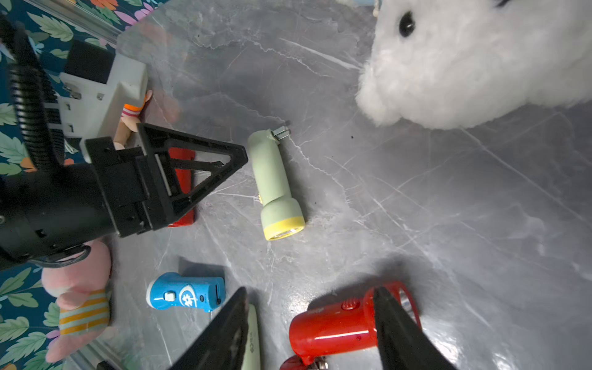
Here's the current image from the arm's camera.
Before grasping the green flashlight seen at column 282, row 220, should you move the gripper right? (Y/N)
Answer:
N
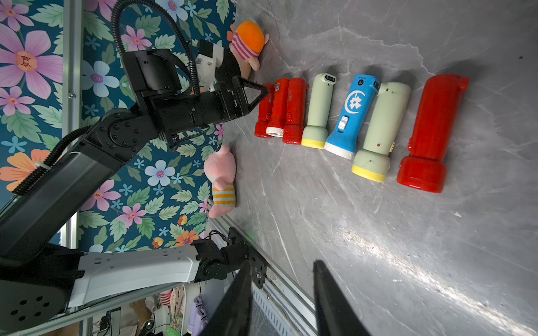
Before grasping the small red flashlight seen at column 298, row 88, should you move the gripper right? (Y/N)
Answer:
Y
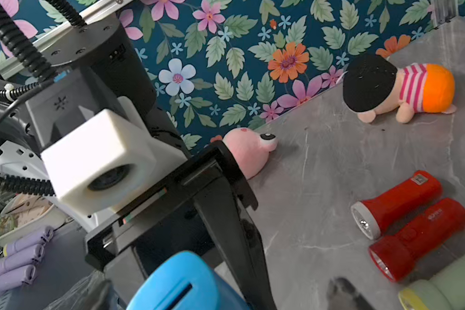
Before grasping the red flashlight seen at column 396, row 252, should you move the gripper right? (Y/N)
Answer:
Y
